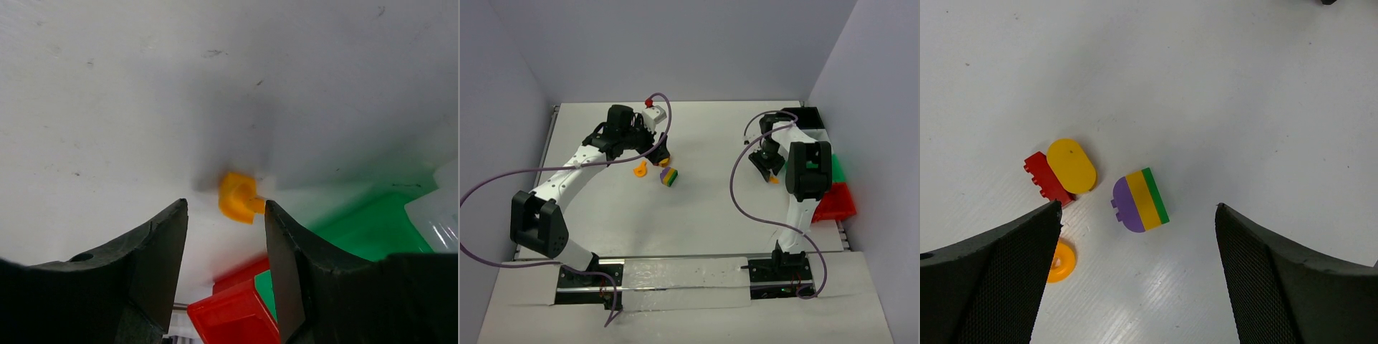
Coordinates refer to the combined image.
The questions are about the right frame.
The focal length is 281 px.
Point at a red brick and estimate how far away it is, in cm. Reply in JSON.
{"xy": [1041, 178], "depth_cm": 29.5}
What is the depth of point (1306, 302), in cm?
6.2
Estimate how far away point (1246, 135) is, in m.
0.359
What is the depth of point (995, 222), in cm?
31.3
